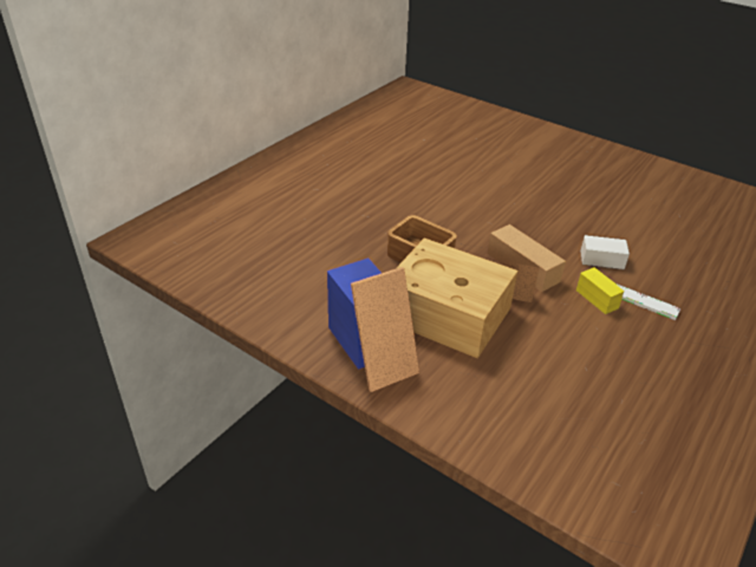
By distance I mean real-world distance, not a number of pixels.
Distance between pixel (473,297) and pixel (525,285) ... 0.129m
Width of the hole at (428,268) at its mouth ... 0.048m
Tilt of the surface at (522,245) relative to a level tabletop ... 1°
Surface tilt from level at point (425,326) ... 90°
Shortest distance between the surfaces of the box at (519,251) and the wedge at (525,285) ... 0.014m
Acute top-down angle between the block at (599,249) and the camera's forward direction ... 82°
